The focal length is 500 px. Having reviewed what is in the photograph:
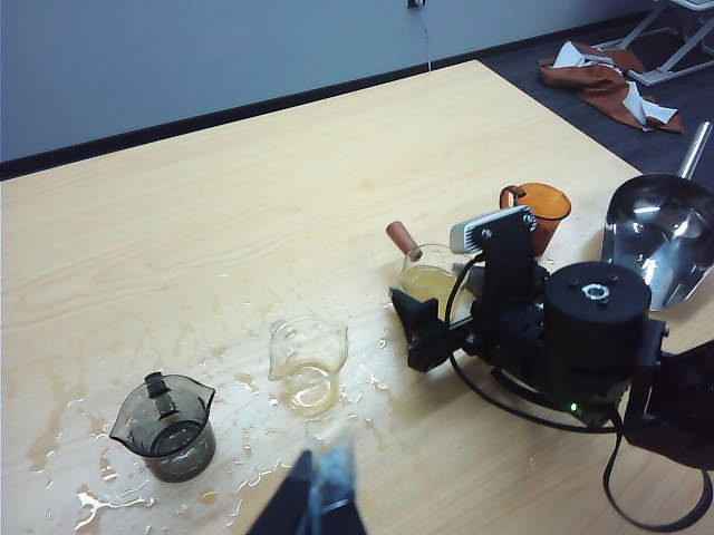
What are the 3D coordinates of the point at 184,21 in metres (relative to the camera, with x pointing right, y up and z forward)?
(-0.576, 0.784, 1.614)

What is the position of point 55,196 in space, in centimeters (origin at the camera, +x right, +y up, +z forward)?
(-34.1, 7.9, 55.8)

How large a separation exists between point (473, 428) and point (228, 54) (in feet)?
5.609

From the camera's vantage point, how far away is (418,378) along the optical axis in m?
0.443

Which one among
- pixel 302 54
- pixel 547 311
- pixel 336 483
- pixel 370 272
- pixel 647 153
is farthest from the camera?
pixel 647 153

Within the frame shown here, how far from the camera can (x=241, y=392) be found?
421 mm

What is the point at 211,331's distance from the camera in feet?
1.503

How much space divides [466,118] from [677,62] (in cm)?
265.6

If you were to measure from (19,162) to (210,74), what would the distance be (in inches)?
26.43

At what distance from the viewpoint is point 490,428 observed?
16.42 inches

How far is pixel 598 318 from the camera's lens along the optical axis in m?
0.289

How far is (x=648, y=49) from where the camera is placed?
9.250 feet

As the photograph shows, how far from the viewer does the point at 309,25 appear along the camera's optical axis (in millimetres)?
1877

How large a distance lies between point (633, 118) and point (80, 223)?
2.393 meters

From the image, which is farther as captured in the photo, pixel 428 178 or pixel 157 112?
pixel 157 112

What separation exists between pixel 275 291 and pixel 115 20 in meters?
1.407

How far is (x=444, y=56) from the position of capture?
7.831 feet

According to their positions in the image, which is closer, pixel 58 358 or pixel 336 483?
pixel 336 483

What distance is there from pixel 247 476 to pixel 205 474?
3.0 centimetres

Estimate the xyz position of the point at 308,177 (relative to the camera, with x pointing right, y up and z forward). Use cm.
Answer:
(-7.1, 11.1, 61.5)

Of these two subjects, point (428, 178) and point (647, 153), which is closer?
point (428, 178)

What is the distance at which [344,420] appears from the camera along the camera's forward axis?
1.351 ft

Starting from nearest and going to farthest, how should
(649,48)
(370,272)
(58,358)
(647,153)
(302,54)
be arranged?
(58,358) < (370,272) < (302,54) < (647,153) < (649,48)
